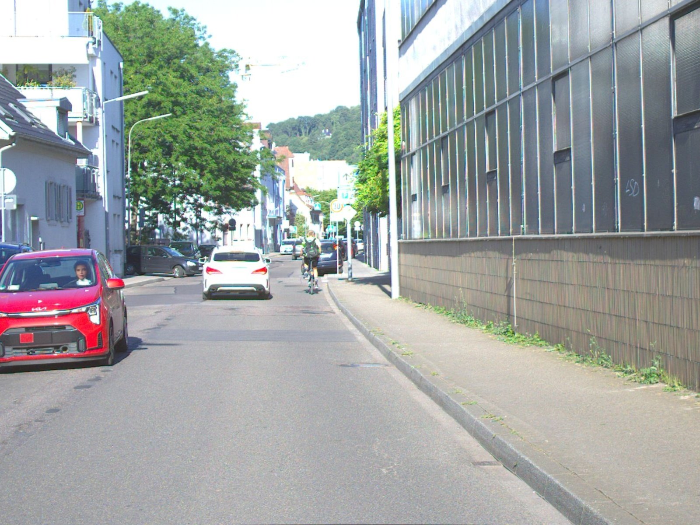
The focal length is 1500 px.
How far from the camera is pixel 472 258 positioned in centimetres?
2534

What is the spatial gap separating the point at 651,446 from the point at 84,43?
5052 cm

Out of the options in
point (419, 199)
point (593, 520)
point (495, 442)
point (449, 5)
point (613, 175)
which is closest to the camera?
point (593, 520)

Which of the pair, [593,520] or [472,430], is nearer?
[593,520]

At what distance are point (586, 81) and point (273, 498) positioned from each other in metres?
9.42

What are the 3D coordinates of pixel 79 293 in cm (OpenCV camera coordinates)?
(-337, 39, 1867)

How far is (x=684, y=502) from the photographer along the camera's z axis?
25.7 feet

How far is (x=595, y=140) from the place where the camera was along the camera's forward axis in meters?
16.3

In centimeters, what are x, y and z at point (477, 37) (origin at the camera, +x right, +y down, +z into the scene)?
(211, -368, 2469)

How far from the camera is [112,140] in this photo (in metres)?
59.7

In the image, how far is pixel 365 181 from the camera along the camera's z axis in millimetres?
49700

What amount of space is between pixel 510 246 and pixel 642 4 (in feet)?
24.1

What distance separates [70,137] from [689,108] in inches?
1522

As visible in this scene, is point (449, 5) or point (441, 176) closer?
point (449, 5)

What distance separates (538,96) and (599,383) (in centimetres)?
663

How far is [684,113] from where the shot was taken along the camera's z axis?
1301cm

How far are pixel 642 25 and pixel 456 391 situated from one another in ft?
12.9

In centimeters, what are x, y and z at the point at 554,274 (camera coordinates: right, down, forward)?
(249, 14, 1823)

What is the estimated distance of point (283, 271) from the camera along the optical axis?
3883cm

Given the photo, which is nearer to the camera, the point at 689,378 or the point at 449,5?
the point at 689,378

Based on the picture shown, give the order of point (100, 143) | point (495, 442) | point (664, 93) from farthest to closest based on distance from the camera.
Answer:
point (100, 143)
point (664, 93)
point (495, 442)

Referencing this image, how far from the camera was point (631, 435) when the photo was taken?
1076cm

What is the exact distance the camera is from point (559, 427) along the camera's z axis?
11.2 m
